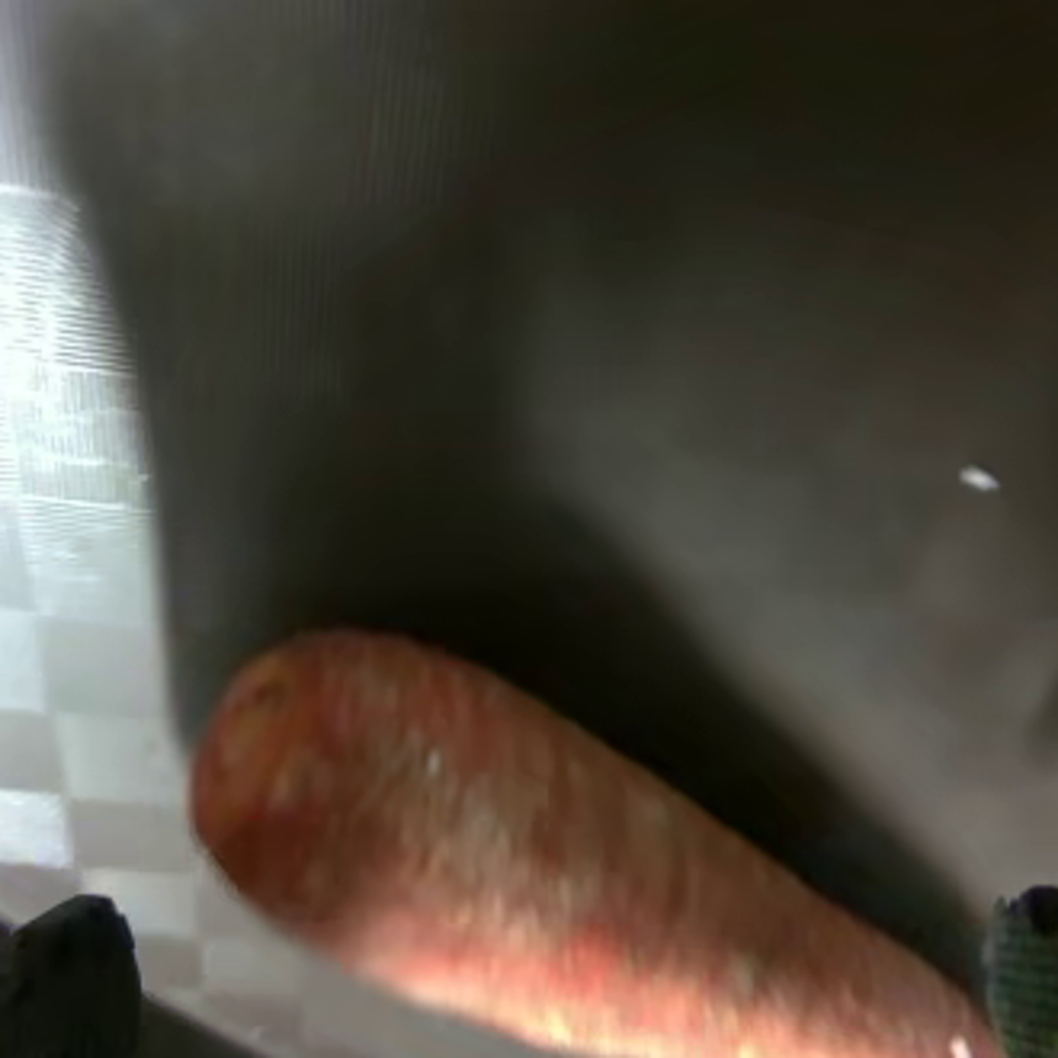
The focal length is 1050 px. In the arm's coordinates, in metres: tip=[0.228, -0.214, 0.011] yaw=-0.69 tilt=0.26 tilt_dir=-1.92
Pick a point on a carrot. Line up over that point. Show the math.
Carrot: pixel (431, 828)
Where the gripper would land: (546, 947)
Offset right in the image: about -0.009 m
Offset up in the image: about 0.024 m
Image right, in the arm's axes = (cos(yaw), sin(yaw)) = (cos(-0.69), sin(-0.69)) = (0.771, -0.637)
Image up, in the arm's axes = (-sin(yaw), cos(yaw)) = (0.637, 0.771)
Move = offset right * image right + offset up * image up = -0.009 * (0.771, -0.637) + 0.024 * (0.637, 0.771) = (0.008, 0.024) m
New position = tip + move = (0.228, -0.214) + (0.008, 0.024) = (0.236, -0.190) m
Distance to move = sqrt(0.008^2 + 0.024^2) = 0.025 m
Lined up before moving (within 0.02 m)? 0.025 >= 0.02, so no
